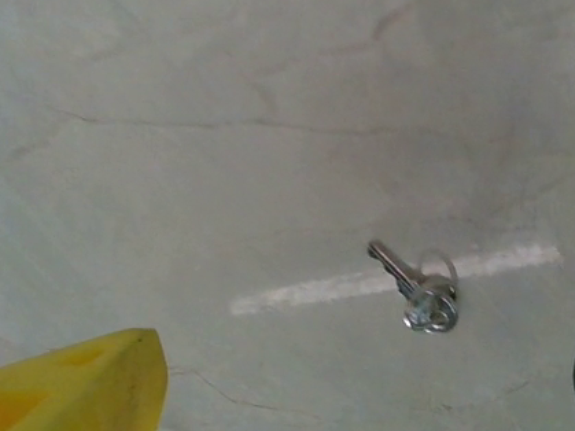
Q1. Going to the small silvery key at x=412, y=286 after the white tape strip at x=298, y=294, would the gripper head left or right?
A1. Right.

Q2. Which one, the small silvery key at x=412, y=286 or the white tape strip at x=298, y=294, is not the rightmost of the two?
A2. The white tape strip.

